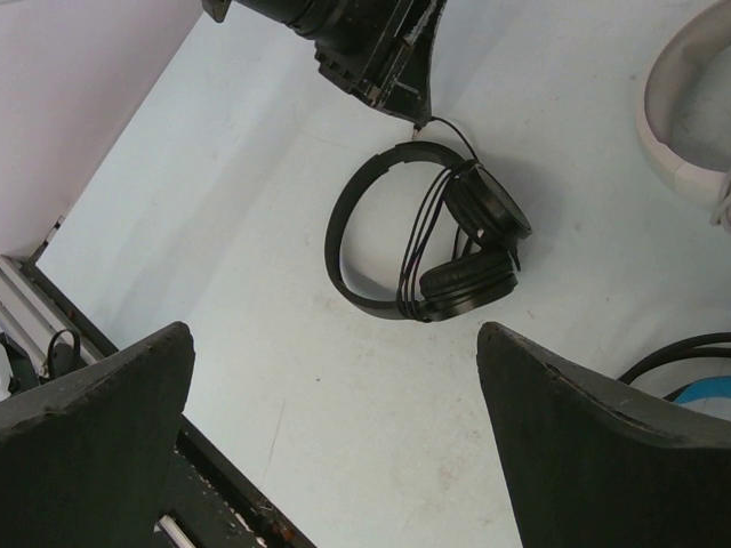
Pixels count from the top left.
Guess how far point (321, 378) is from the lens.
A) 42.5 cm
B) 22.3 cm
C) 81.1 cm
A
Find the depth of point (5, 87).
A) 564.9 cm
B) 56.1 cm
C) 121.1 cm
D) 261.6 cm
B
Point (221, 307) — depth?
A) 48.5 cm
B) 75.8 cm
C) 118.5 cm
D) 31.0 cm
A
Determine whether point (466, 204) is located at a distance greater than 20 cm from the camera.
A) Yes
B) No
A
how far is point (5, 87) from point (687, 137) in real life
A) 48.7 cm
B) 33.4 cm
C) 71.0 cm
C
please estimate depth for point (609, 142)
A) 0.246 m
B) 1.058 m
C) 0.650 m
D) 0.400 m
D
